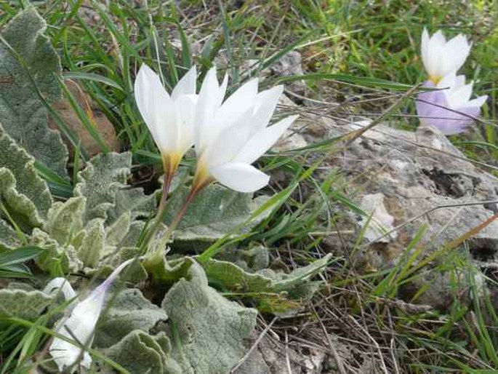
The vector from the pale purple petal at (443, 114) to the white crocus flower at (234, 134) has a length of 354 mm.
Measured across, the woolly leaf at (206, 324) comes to 47 mm.
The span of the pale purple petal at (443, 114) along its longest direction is 41 mm.
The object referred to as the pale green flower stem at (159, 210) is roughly 36 mm long.
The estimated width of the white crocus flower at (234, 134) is 46 mm.
